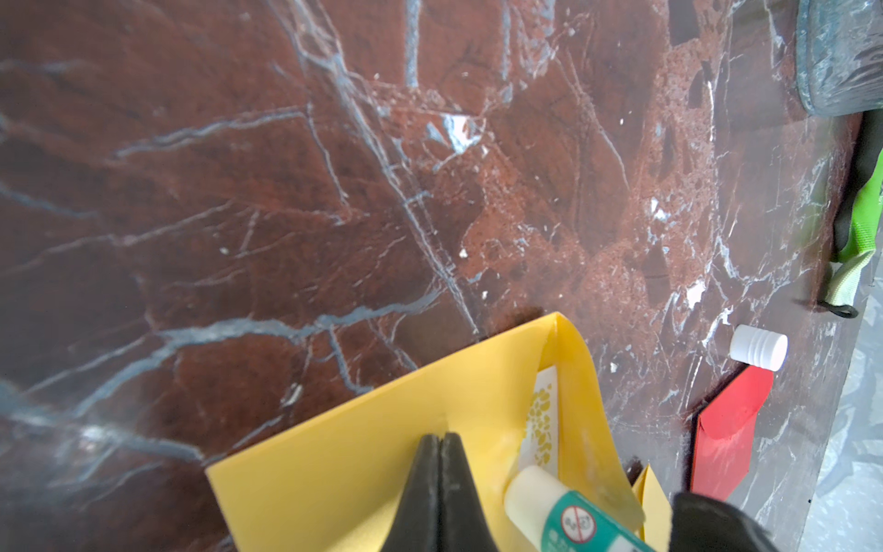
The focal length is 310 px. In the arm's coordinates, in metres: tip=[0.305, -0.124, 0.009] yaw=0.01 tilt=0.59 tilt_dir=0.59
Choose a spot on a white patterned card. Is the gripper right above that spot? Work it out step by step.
White patterned card: at (541, 421)
Where the gripper would land: (432, 440)
Offset right in the picture ≈ 0.048 m
Offset up in the picture ≈ -0.007 m (measured parallel to the ground, though from here the point appears above the landing spot)
Picture right, in the arm's axes = (cos(yaw), sin(yaw)) = (cos(0.01), sin(0.01)) = (1.000, 0.010)
Picture up, in the arm's axes = (-sin(yaw), cos(yaw)) = (-0.010, 1.000)
Move = offset right × picture right + offset up × picture up = 0.048 × (1.000, 0.010) + (-0.007) × (-0.010, 1.000) = (0.048, -0.007) m
Goal = tip + move = (0.305, -0.124) + (0.048, -0.007) = (0.353, -0.131) m
Length of the move = √(0.048² + (-0.007)²) = 0.049 m
Lined up (within 0.02 m)? 0.049 ≥ 0.02, so no
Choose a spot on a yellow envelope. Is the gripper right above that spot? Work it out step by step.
Yellow envelope: at (358, 468)
Where the gripper would land: (432, 440)
Offset right in the picture ≈ -0.024 m
Offset up in the picture ≈ 0.001 m
Picture right, in the arm's axes = (cos(yaw), sin(yaw)) = (cos(0.01), sin(0.01)) = (1.000, 0.010)
Picture up, in the arm's axes = (-sin(yaw), cos(yaw)) = (-0.010, 1.000)
Move = offset right × picture right + offset up × picture up = -0.024 × (1.000, 0.010) + 0.001 × (-0.010, 1.000) = (-0.024, 0.001) m
Goal = tip + move = (0.305, -0.124) + (-0.024, 0.001) = (0.281, -0.123) m
Length of the move = √((-0.024)² + 0.001²) = 0.024 m
Lined up (within 0.02 m)? 0.024 ≥ 0.02, so no
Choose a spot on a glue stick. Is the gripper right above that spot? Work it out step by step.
Glue stick: at (564, 510)
Where the gripper would land: (432, 440)
Offset right in the picture ≈ 0.036 m
Offset up in the picture ≈ -0.021 m
Picture right, in the arm's axes = (cos(yaw), sin(yaw)) = (cos(0.01), sin(0.01)) = (1.000, 0.010)
Picture up, in the arm's axes = (-sin(yaw), cos(yaw)) = (-0.010, 1.000)
Move = offset right × picture right + offset up × picture up = 0.036 × (1.000, 0.010) + (-0.021) × (-0.010, 1.000) = (0.036, -0.021) m
Goal = tip + move = (0.305, -0.124) + (0.036, -0.021) = (0.341, -0.145) m
Length of the move = √(0.036² + (-0.021)²) = 0.042 m
Lined up (within 0.02 m)? 0.042 ≥ 0.02, so no
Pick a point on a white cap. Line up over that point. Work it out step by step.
White cap: at (759, 346)
Where the gripper would land: (432, 440)
Offset right in the picture ≈ 0.235 m
Offset up in the picture ≈ -0.012 m (measured parallel to the ground, though from here the point appears above the landing spot)
Picture right, in the arm's axes = (cos(yaw), sin(yaw)) = (cos(0.01), sin(0.01)) = (1.000, 0.010)
Picture up, in the arm's axes = (-sin(yaw), cos(yaw)) = (-0.010, 1.000)
Move = offset right × picture right + offset up × picture up = 0.235 × (1.000, 0.010) + (-0.012) × (-0.010, 1.000) = (0.235, -0.010) m
Goal = tip + move = (0.305, -0.124) + (0.235, -0.010) = (0.540, -0.134) m
Length of the move = √(0.235² + (-0.010)²) = 0.235 m
Lined up to begin with (within 0.02 m)? 0.235 ≥ 0.02, so no
